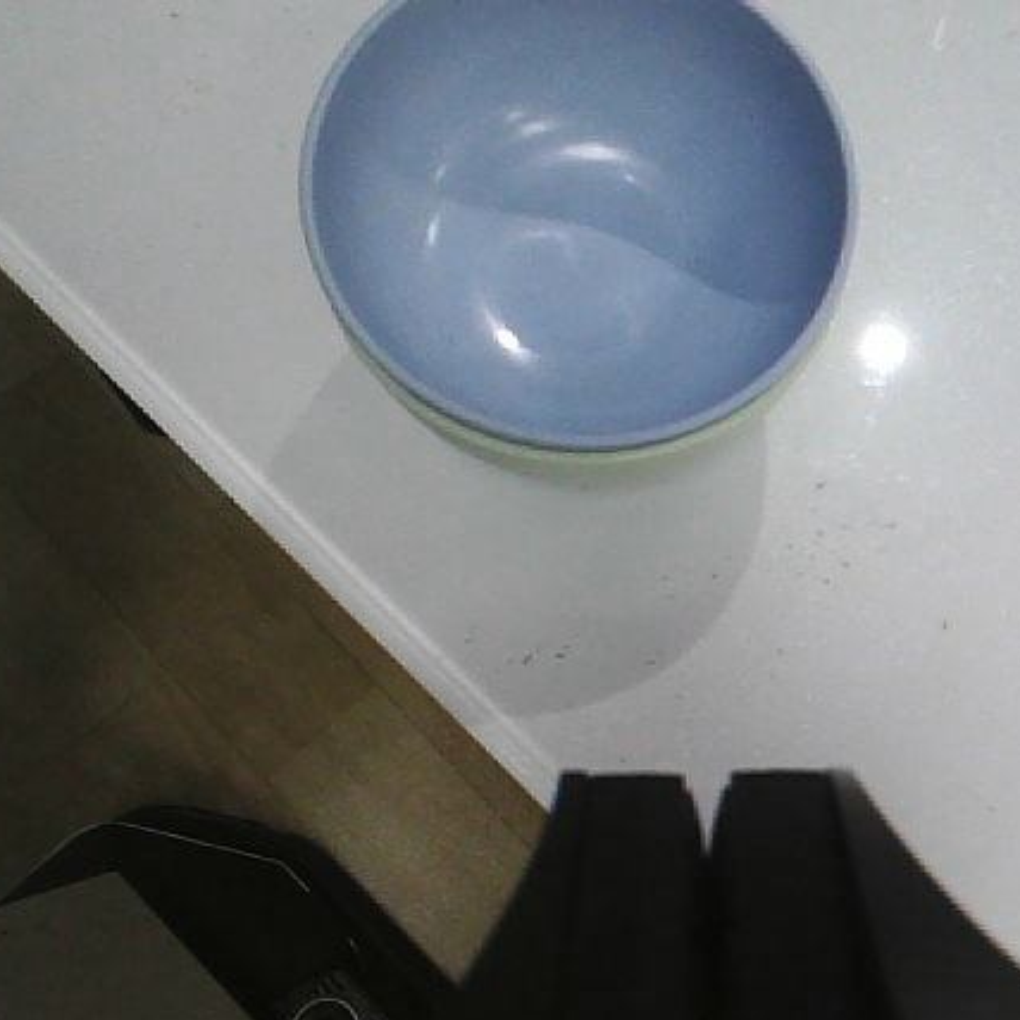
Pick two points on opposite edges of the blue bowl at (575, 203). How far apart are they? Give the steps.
Physical size ≈ 13.3 cm
Edge pixels: (303, 225), (849, 225)
Size in pixels = 849 - 303 = 546 px
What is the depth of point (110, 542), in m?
1.10
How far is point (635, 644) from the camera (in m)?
0.32
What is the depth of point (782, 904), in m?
0.09
